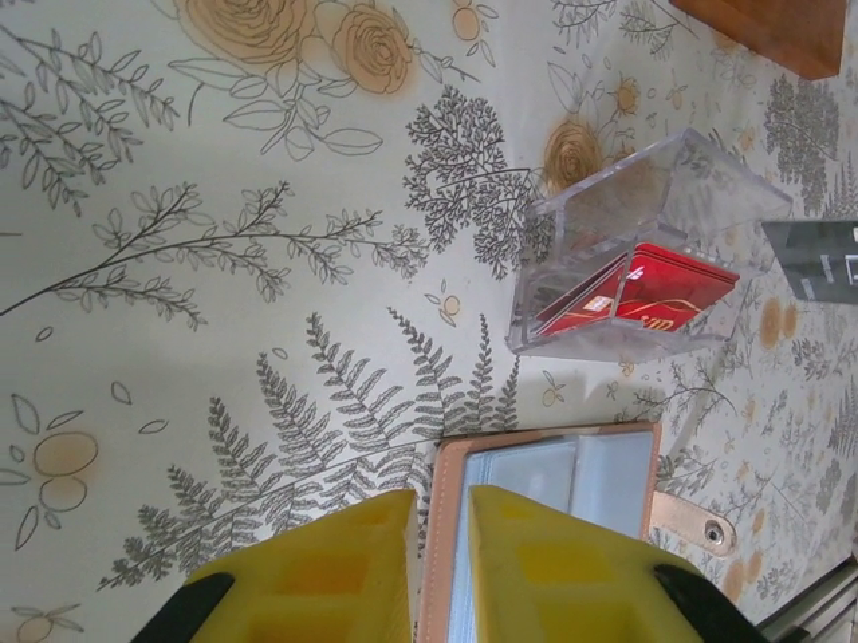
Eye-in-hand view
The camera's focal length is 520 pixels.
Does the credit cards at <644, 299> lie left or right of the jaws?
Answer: Right
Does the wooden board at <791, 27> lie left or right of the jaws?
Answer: Right
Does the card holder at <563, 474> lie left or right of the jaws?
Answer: Right
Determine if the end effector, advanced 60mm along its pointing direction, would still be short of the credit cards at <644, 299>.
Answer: Yes
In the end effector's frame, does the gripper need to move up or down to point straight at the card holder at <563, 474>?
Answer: Down
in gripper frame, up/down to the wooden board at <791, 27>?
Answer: Up: 96mm
